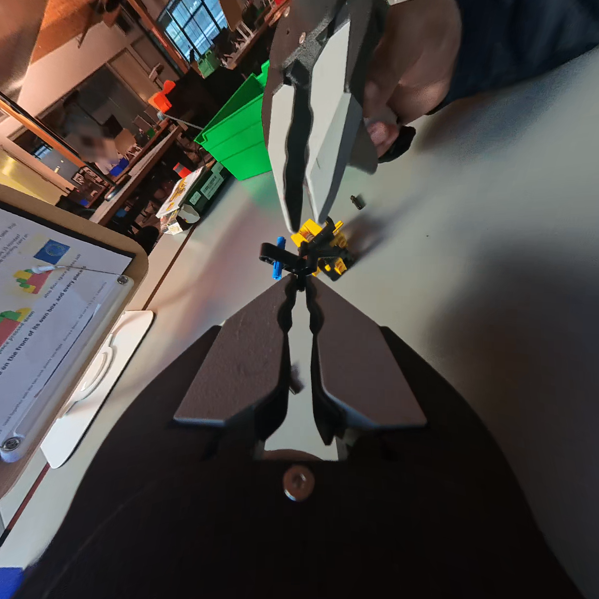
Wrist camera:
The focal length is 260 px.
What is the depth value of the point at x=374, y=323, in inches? 3.8in
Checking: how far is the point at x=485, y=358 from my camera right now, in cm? 13.5cm
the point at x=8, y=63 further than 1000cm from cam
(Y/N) N
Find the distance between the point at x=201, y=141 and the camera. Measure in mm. 476mm
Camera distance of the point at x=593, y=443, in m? 0.100m
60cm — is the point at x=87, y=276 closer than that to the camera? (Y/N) Y
